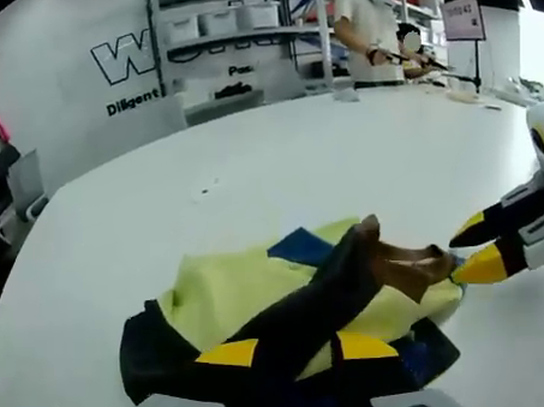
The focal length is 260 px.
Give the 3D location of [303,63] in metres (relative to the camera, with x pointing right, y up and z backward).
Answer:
(0.337, 1.667, -2.676)

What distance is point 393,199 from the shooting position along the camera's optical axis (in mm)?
299

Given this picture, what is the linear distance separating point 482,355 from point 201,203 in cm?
37.9

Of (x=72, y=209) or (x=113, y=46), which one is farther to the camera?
(x=113, y=46)

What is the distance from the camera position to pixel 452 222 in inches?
9.46

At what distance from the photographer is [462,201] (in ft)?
0.884

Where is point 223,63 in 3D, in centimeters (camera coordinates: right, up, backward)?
(-51.7, 146.2, -233.6)

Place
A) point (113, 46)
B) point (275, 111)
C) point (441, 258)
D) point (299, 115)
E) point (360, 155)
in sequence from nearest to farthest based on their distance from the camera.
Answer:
point (441, 258)
point (360, 155)
point (299, 115)
point (275, 111)
point (113, 46)

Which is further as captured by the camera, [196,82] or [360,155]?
[196,82]

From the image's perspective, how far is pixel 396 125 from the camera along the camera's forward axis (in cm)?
56.7

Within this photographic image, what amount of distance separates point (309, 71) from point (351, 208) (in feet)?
9.657

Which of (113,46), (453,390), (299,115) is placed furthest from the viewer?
(113,46)

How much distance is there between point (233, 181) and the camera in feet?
1.347

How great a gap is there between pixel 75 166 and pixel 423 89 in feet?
8.296

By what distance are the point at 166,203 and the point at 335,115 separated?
21.03 inches

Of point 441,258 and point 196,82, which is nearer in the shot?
point 441,258

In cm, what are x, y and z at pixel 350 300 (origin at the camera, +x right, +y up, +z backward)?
(3.9, -4.9, -11.7)

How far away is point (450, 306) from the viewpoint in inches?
6.07

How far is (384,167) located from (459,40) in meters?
1.978

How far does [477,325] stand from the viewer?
134mm

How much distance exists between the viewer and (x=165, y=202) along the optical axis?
396mm

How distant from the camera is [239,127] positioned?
2.397 feet

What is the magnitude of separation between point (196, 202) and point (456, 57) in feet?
14.808
